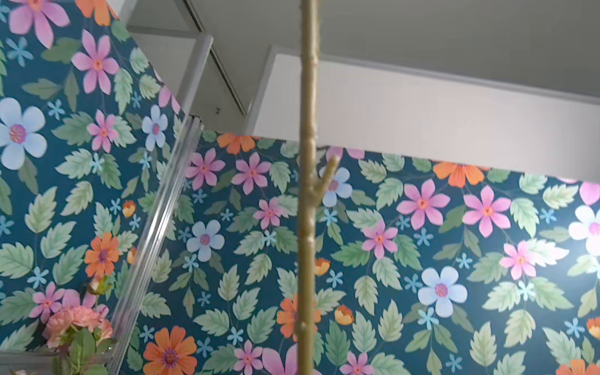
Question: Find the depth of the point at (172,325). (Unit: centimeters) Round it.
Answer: about 77 cm

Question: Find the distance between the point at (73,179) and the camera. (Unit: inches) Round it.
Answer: about 25 in

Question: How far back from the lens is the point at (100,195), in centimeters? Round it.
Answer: about 70 cm

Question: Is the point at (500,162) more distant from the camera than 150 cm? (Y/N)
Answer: N

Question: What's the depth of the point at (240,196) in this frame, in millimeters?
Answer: about 859 mm

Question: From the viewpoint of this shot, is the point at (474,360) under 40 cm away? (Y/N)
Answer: N

